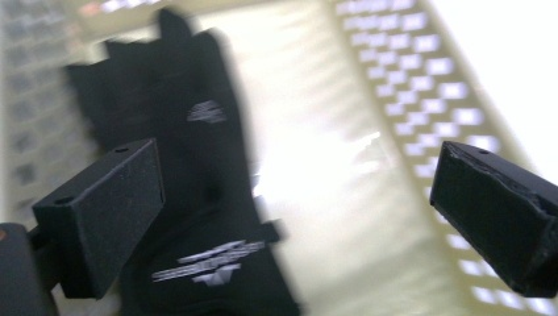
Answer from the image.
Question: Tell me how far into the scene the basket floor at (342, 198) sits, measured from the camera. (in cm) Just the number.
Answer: 19.2

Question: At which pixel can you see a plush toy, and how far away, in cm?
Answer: Not in view

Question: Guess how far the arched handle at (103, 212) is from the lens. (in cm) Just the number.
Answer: Can't see any arched handle

